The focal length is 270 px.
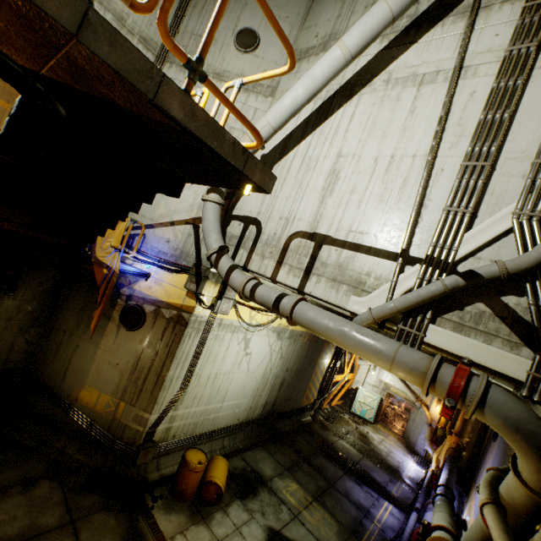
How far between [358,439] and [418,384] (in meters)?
15.9

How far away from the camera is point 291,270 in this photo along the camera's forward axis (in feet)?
20.9

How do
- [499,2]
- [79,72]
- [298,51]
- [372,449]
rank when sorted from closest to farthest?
[79,72] → [499,2] → [298,51] → [372,449]

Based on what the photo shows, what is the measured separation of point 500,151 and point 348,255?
2979 mm

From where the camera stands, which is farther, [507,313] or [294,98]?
[294,98]

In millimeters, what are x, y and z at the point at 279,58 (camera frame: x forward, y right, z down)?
(8461, 278, -6623)

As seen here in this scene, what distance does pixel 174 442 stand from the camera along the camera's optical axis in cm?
917

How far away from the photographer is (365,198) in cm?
573

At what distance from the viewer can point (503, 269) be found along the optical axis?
12.3 feet

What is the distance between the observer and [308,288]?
599 cm

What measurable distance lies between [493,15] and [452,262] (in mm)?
4935

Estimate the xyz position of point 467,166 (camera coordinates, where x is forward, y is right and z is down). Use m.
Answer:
(4.62, 3.37, -1.78)

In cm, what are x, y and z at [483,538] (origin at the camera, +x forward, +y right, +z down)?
(465, 367, 461)

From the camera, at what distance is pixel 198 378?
9.18 m

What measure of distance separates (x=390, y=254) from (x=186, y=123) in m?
4.25

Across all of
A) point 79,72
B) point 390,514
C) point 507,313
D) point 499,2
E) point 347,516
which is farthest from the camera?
point 390,514

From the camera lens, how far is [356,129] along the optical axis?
20.7ft

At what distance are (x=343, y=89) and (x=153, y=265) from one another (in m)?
7.19

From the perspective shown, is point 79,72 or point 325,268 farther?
point 325,268

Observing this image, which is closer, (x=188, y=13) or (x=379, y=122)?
(x=379, y=122)

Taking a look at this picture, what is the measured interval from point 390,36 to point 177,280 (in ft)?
27.5

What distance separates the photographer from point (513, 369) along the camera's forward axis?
145 inches

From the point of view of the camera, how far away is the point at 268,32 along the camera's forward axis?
28.0 feet
